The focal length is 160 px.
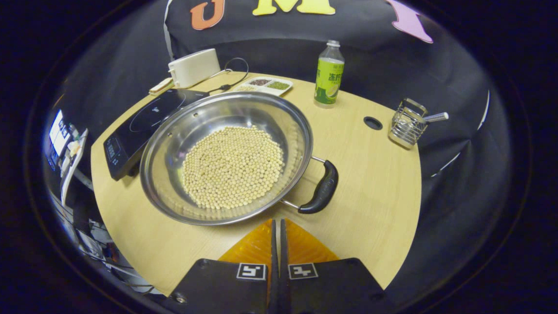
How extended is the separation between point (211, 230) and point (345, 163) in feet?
0.87

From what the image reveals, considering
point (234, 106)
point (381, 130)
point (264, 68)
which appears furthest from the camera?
point (264, 68)

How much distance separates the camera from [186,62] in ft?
1.43

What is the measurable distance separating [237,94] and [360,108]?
355mm

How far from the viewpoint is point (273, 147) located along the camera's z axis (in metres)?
0.26

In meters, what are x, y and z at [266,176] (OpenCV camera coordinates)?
(-0.018, 0.033, 0.230)

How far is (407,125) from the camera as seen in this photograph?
0.27 metres

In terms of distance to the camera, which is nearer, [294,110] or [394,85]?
[294,110]

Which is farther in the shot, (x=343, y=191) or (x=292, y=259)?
(x=343, y=191)

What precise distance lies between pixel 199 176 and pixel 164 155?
83 millimetres

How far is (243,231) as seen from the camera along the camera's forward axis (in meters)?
0.20

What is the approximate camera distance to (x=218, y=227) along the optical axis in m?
0.20

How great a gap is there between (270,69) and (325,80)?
414 millimetres

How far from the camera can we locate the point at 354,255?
162mm

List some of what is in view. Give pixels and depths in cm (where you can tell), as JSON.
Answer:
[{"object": "wide steel pot", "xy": [196, 123], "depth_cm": 26.8}, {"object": "green bottle", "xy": [328, 77], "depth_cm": 31.9}, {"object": "wooden bench", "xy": [377, 186], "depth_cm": 23.7}, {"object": "wire holder", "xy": [406, 127]}, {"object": "induction cooktop", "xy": [145, 123], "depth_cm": 30.3}]

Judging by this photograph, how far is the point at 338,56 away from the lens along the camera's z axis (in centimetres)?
27.5

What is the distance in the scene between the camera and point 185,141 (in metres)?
0.26

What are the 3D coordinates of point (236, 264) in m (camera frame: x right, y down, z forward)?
(-0.023, 0.066, 0.064)
